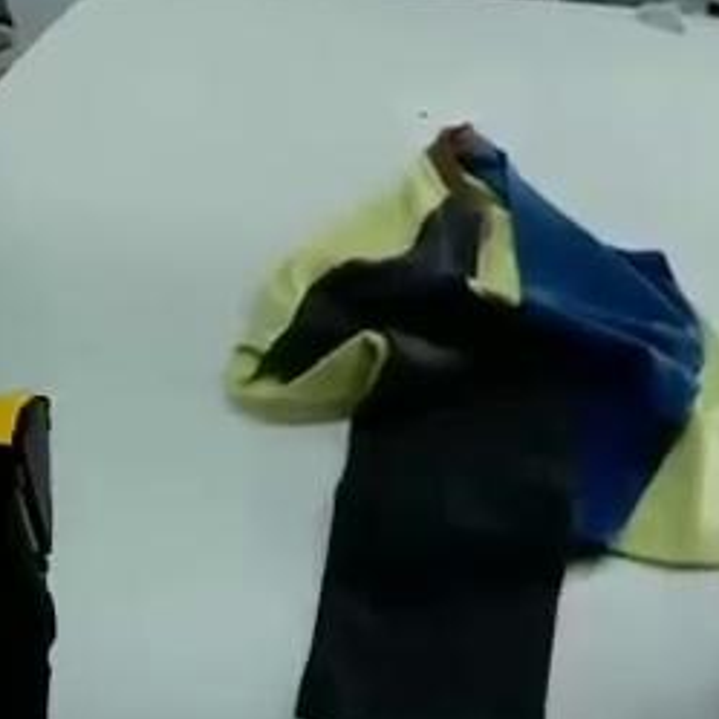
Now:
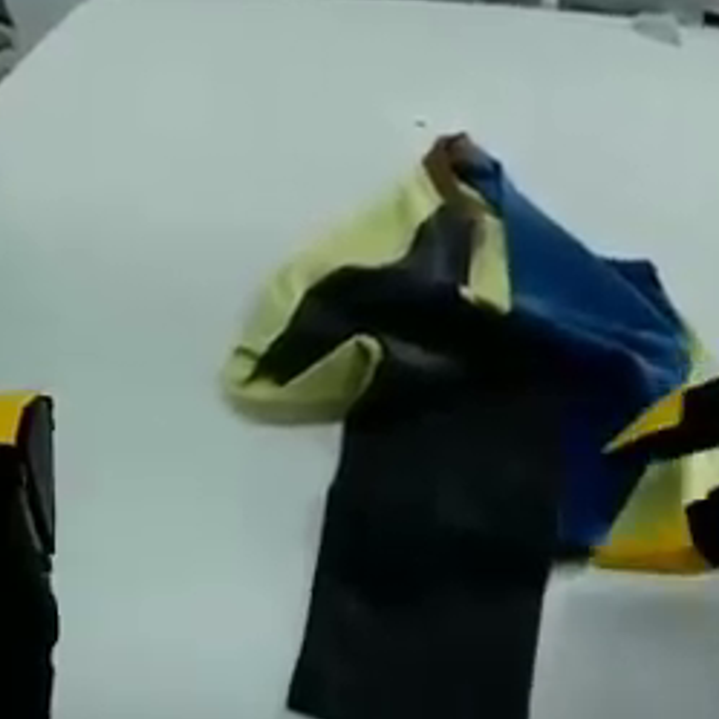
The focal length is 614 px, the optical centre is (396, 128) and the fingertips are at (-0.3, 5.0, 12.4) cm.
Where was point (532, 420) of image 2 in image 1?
[544, 415]
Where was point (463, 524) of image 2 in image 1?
[473, 524]
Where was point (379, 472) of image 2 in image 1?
[387, 471]
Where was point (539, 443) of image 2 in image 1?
[551, 438]
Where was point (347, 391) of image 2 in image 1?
[354, 388]
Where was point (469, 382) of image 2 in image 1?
[478, 377]
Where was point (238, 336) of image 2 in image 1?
[241, 333]
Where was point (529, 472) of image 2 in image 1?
[542, 468]
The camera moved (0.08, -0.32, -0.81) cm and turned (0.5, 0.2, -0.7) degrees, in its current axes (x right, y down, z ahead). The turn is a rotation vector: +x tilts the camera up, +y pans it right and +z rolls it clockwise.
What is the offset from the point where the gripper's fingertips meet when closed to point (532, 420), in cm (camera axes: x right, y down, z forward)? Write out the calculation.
In image 1: (544, 415)
Lens distortion: too large to triangulate
Estimated depth ≈ 27.0 cm
Right of the camera ≈ 6.6 cm
Down from the camera ≈ 14.2 cm
Offset = (right, down, depth) - fingertips = (6.6, 14.2, 27.0) - (-0.3, 5.0, 12.4) = (6.9, 9.2, 14.6) cm
Would closing now pinch that exact spot? no
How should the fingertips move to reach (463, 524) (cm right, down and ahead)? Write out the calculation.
In image 1: (473, 524)
Lens distortion: too large to triangulate
Estimated depth ≈ 21.6 cm
Right of the camera ≈ 2.8 cm
Down from the camera ≈ 16.4 cm
Offset = (right, down, depth) - fingertips = (2.8, 16.4, 21.6) - (-0.3, 5.0, 12.4) = (3.1, 11.4, 9.2) cm
Would closing now pinch that exact spot? no
